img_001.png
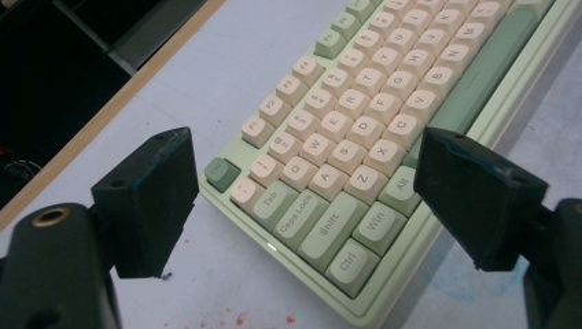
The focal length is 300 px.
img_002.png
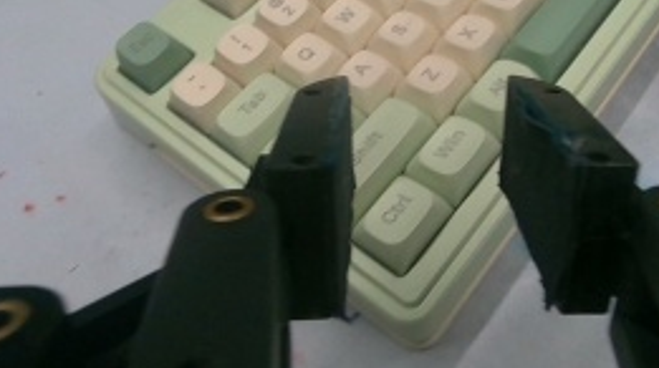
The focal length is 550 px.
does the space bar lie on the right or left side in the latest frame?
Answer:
right
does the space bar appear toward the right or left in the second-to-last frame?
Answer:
right
